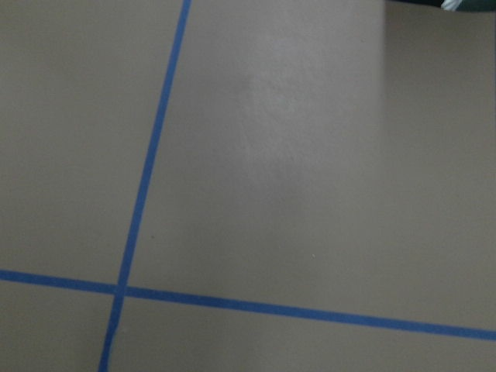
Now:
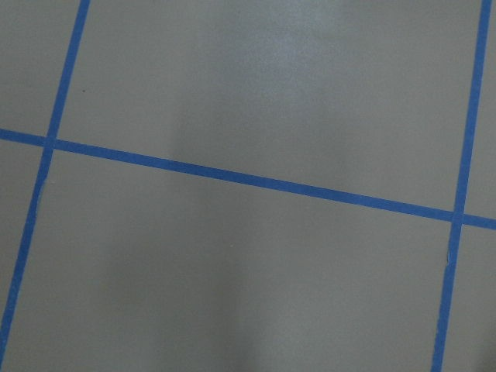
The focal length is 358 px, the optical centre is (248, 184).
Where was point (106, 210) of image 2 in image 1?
[178, 356]
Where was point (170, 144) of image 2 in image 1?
[237, 284]
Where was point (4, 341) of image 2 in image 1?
out of view
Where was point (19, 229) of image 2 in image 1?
out of view
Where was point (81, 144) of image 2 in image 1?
[151, 290]
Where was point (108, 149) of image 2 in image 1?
[177, 294]
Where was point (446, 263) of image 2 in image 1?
out of view
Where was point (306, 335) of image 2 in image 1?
out of view
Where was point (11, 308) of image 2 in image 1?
out of view
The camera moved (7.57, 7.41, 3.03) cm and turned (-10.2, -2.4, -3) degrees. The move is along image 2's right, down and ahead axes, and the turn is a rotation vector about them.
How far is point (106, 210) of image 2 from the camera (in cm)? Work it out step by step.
Same point in image 1: (178, 356)
Lens distortion: small
Corrected for the turn = (178, 356) rotated by (10.2, 2.4, 3) degrees = (191, 279)
Parallax in x = 191 - 106 = 85 px
Pixels from centre = 191 - 248 = -57 px
Depth = (focal length · move right - pixels from centre · move ahead) / parallax = (358 · 7.57 - (-57) · 3.03) / 85 = (2710.06 - (-172.71)) / 85 = 2882.77 / 85 = 33.9 cm
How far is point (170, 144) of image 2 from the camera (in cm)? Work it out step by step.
Same point in image 1: (237, 284)
Lens distortion: small
Corrected for the turn = (237, 284) rotated by (10.2, 2.4, 3) degrees = (249, 218)
Parallax in x = 249 - 170 = 79 px
Pixels from centre = 249 - 248 = 1 px
Depth = (focal length · move right - pixels from centre · move ahead) / parallax = (358 · 7.57 - 1 · 3.03) / 79 = (2710.06 - 3.03) / 79 = 2707.03 / 79 = 34.3 cm
